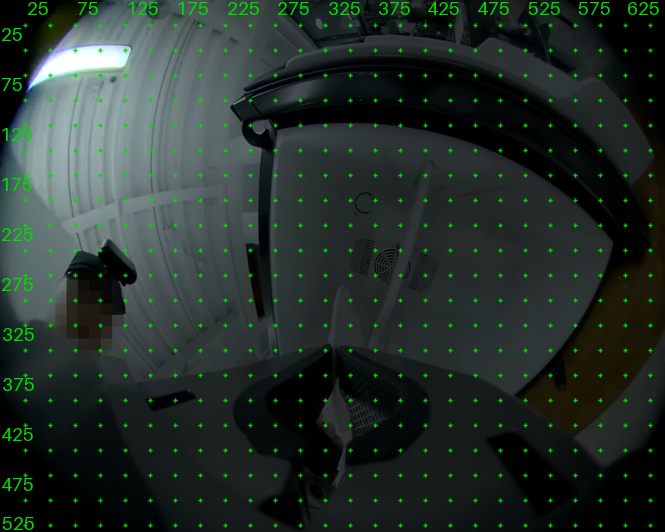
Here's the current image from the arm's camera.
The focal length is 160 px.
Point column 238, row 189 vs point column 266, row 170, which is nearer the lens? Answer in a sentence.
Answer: In the depth comparison of point column 238, row 189 and point column 266, row 170, the closer one is point column 266, row 170.
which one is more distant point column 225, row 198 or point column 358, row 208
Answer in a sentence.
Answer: Of point column 225, row 198 and point column 358, row 208, the camera is farther from point column 225, row 198.
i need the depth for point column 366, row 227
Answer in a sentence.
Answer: From where the picture was taken, point column 366, row 227 is about 34.0 cm away.
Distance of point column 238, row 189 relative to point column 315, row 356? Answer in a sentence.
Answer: Going straight from point column 315, row 356 to point column 238, row 189 covers 260.4 cm.
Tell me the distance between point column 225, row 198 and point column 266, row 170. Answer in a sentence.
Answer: The direct distance between point column 225, row 198 and point column 266, row 170 works out to 262.2 cm.
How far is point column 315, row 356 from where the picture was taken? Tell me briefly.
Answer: Point column 315, row 356 is at a depth of 8.6 cm.
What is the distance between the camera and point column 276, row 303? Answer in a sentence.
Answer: The estimated depth of point column 276, row 303 from the camera is 24.6 cm.
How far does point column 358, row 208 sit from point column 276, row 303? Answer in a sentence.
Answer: The distance separating point column 276, row 303 and point column 358, row 208 is roughly 25.5 cm.
